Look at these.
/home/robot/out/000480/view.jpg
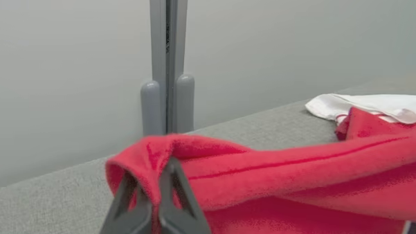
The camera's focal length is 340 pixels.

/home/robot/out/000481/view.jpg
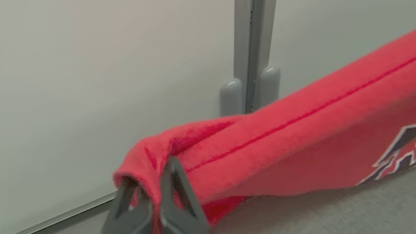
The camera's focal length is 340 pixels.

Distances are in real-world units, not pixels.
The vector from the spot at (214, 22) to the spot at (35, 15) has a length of twenty-four centimetres.
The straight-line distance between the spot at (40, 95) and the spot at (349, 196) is thirty-seven centimetres.
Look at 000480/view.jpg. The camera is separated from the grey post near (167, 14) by fifty-nine centimetres.
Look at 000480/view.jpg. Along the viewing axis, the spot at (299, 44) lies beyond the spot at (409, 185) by sixty centimetres.
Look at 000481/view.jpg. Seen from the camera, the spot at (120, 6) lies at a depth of forty centimetres.
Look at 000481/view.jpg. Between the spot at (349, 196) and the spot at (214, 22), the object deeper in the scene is the spot at (214, 22).
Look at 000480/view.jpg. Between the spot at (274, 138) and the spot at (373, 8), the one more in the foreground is the spot at (274, 138).
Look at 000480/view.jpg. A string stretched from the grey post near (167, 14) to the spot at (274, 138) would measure thirty-four centimetres.
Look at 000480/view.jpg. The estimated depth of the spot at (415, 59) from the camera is ninety-nine centimetres.
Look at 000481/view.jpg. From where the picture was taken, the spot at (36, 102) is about forty-two centimetres away.
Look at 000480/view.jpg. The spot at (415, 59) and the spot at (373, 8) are twenty-nine centimetres apart.
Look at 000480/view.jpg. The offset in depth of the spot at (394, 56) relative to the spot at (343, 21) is sixteen centimetres.
